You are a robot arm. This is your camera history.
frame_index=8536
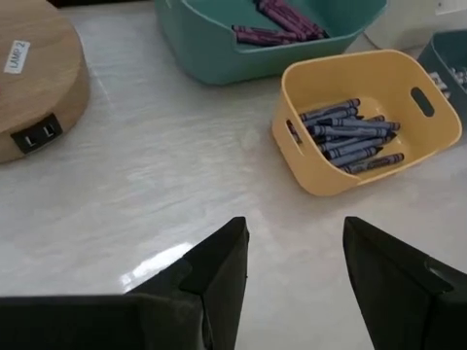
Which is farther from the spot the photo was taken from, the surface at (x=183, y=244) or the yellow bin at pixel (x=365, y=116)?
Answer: the yellow bin at pixel (x=365, y=116)
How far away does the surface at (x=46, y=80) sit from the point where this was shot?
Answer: about 223 millimetres
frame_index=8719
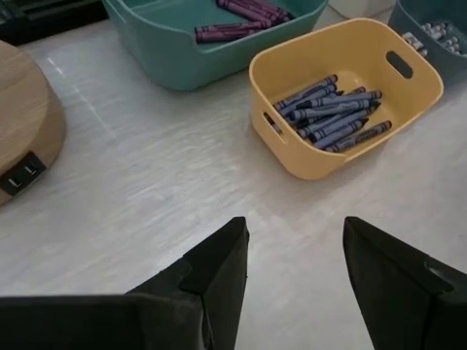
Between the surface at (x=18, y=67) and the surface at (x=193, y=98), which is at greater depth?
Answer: the surface at (x=193, y=98)
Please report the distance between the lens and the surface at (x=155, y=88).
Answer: about 297 millimetres
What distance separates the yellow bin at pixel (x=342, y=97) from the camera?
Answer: about 288 millimetres
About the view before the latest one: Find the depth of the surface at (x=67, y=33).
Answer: about 241 millimetres
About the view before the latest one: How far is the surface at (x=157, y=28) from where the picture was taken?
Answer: about 312 millimetres
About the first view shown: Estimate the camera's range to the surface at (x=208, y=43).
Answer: about 244 millimetres
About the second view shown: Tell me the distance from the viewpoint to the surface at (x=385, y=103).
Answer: about 303 millimetres
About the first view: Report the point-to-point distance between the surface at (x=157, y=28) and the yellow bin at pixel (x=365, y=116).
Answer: about 226 millimetres
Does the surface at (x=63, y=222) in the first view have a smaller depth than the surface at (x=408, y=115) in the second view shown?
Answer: yes
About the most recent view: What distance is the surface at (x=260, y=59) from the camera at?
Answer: about 247 millimetres
